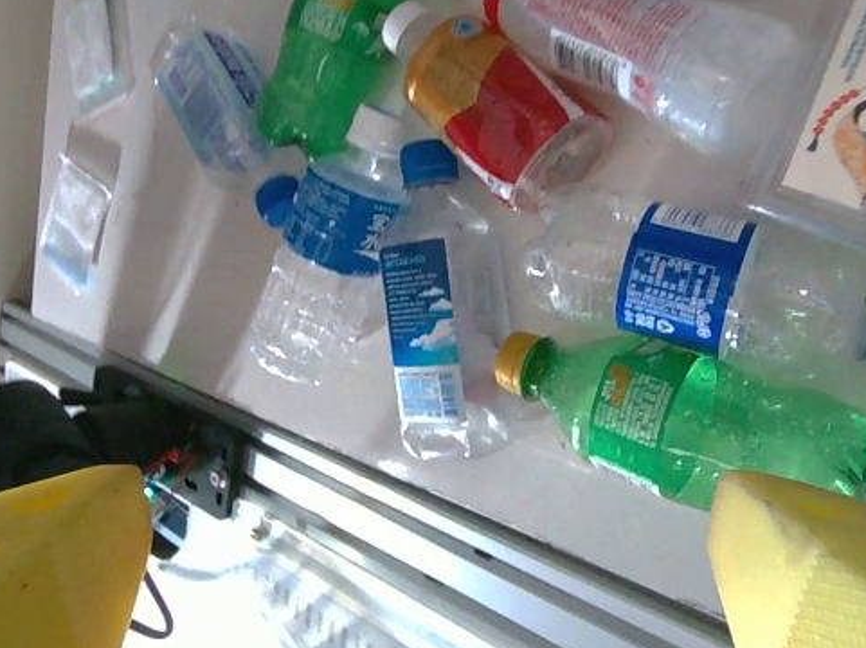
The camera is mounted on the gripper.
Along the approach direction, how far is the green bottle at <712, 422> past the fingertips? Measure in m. 0.142
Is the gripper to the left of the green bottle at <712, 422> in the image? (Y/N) Y
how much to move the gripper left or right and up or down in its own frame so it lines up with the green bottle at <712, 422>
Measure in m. right: 0.108, then down: 0.106
